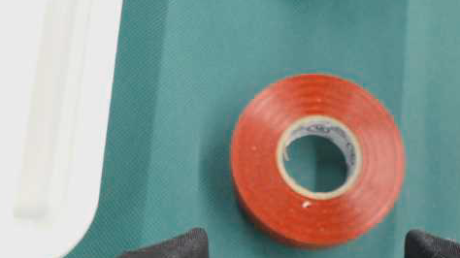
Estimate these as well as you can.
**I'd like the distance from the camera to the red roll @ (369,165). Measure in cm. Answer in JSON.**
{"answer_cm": 26}

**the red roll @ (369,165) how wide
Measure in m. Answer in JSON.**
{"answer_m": 0.07}

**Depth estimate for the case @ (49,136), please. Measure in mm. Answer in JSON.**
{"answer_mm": 261}

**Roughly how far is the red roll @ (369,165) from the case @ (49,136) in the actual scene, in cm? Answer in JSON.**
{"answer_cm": 14}

